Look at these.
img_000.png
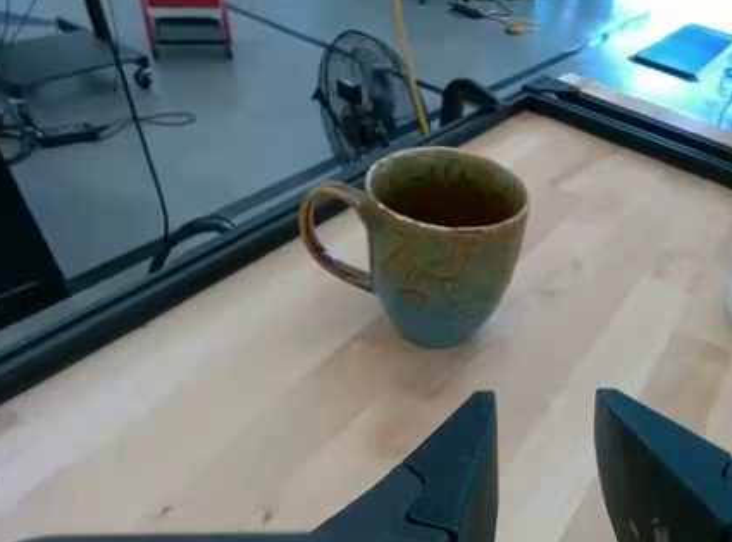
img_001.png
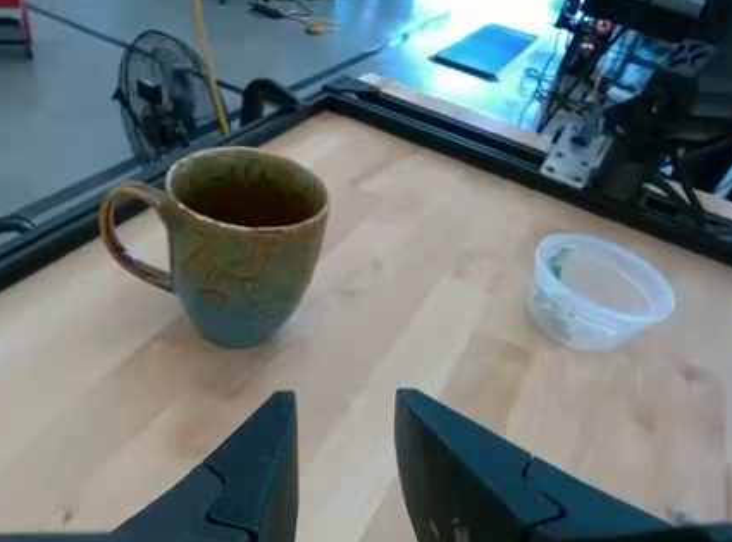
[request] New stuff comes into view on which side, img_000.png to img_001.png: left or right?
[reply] right
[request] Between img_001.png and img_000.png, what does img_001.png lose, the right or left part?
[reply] left
